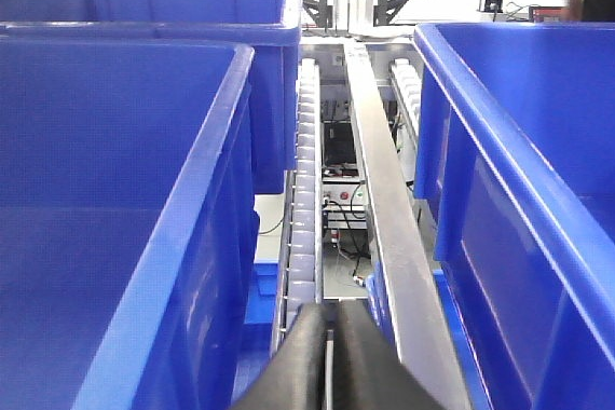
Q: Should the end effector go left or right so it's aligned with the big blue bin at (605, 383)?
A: Right
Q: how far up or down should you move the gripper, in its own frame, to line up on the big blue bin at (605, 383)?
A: Down 0.057 metres
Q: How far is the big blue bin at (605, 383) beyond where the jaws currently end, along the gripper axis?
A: Roughly 0.051 metres
